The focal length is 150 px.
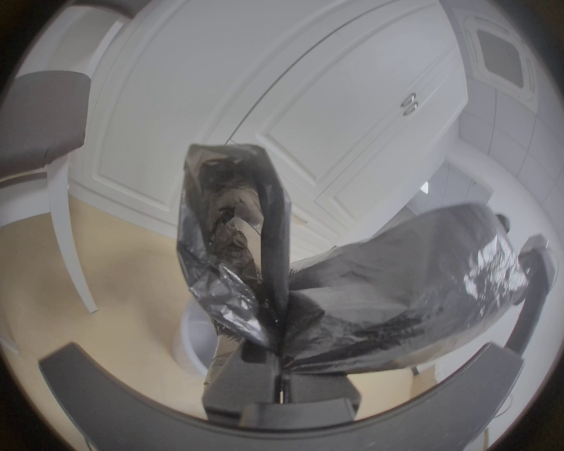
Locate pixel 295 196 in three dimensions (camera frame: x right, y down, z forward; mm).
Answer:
(57, -113, 576)

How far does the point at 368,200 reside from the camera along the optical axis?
0.73 meters

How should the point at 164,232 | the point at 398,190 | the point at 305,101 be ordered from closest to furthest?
the point at 305,101, the point at 164,232, the point at 398,190

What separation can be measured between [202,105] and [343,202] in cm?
65.7

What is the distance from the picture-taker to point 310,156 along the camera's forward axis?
18.93 inches

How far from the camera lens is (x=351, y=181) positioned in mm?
607

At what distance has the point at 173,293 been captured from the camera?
40.0 centimetres

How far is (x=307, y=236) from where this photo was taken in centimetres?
77.3

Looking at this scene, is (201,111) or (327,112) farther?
(327,112)

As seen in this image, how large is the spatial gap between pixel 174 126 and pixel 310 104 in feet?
1.23

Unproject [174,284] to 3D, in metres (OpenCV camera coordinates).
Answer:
(-0.355, 0.196, 0.424)

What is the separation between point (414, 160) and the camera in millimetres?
625

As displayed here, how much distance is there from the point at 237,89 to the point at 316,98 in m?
0.22

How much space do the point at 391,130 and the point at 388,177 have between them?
252 mm

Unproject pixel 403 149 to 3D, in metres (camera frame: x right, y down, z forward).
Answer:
(0.590, -0.371, 0.558)

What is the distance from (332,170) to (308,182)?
10.4 centimetres

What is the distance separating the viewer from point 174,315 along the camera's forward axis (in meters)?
0.36

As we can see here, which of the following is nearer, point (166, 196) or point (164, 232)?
point (166, 196)

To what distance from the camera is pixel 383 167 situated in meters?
0.61

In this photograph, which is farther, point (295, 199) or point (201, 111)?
point (295, 199)

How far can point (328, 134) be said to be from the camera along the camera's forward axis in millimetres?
439

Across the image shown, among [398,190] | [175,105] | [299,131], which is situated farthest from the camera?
[398,190]

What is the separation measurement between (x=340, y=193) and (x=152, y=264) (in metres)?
0.78
